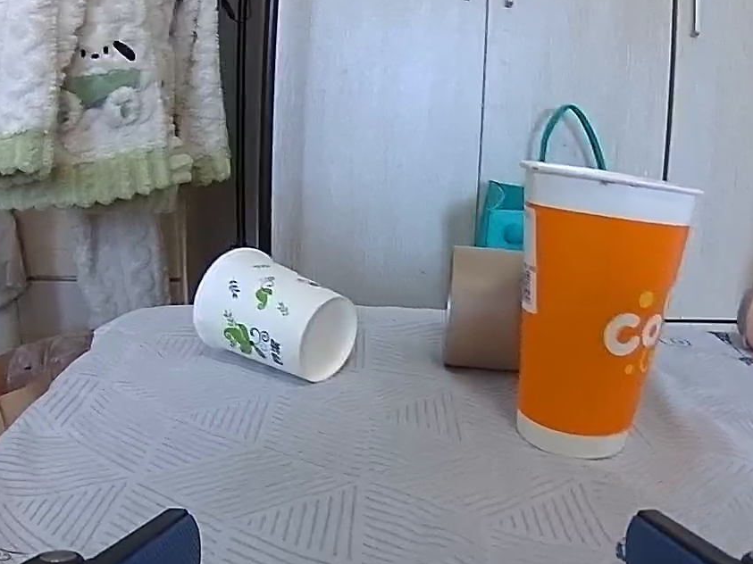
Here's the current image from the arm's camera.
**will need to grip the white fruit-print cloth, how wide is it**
I can't spot any white fruit-print cloth.

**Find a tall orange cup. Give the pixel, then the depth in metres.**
(604, 310), 0.291 meters

